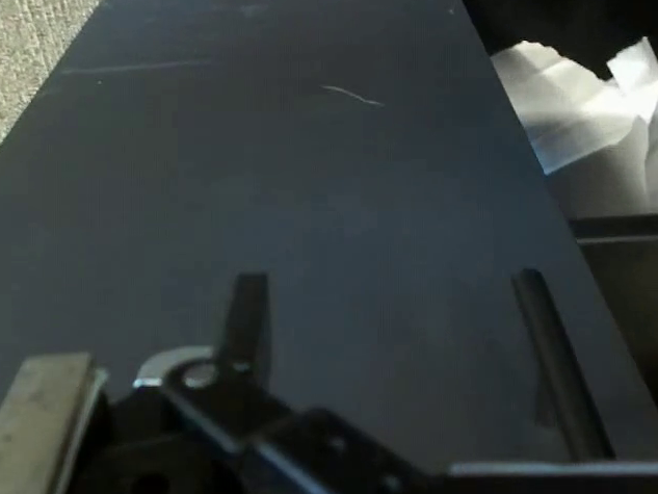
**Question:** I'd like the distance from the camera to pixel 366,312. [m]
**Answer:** Somewhere near 0.324 metres.

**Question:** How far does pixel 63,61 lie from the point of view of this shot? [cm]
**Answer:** Estimated at 59.2 centimetres.

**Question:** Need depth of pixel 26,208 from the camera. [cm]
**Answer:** The camera is 41.8 centimetres from pixel 26,208.

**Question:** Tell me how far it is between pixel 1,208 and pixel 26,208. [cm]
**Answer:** I get 1.5 centimetres.

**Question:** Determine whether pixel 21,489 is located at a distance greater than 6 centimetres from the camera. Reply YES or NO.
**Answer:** YES.

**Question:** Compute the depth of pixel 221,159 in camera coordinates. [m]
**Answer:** Maybe 0.446 metres.

